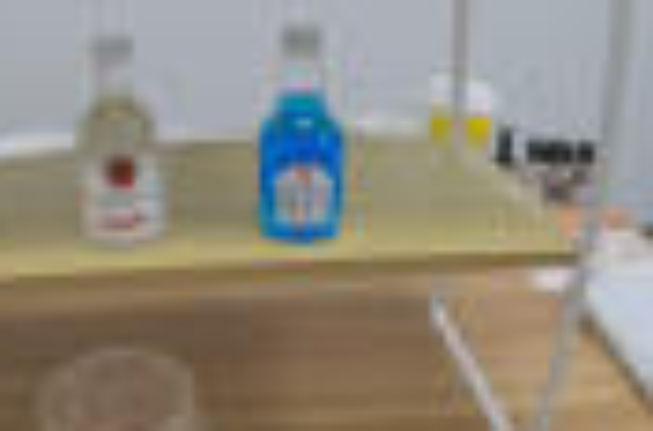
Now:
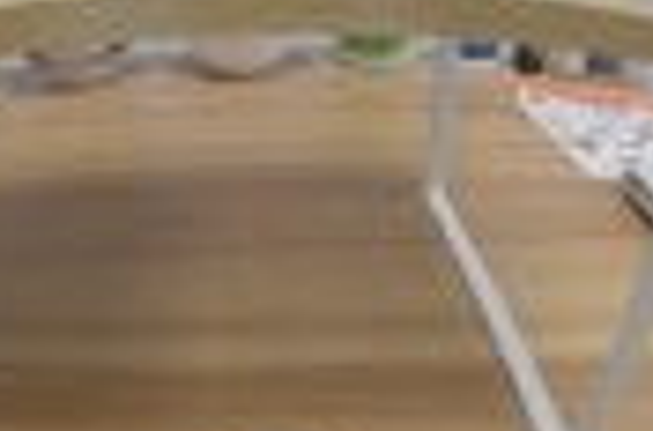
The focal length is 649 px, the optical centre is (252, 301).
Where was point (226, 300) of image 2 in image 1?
[315, 385]
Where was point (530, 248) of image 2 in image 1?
[500, 344]
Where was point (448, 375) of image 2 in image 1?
[453, 423]
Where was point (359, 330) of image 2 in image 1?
[398, 400]
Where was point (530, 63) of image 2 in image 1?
hidden
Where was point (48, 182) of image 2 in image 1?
[168, 304]
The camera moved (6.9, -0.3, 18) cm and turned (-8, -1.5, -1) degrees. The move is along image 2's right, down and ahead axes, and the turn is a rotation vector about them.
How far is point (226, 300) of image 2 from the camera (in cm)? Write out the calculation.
Same point in image 1: (315, 385)
Lens distortion: small
With the camera's turn undone = (315, 385) rotated by (8, 1.5, 1) degrees = (331, 295)
Shift in x = 331 - 226 = 105 px
Pixels from centre = 331 - 252 = 79 px
Depth = (focal length * move right - pixels from centre * move ahead) / shift = (649 * 6.9 - 79 * 18) / 105 = (4478.1 - 1422) / 105 = 3056.1 / 105 = 29.1 cm
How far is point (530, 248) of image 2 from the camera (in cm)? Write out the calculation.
Same point in image 1: (500, 344)
Lens distortion: too large to triangulate
Depth ~ 32.1 cm
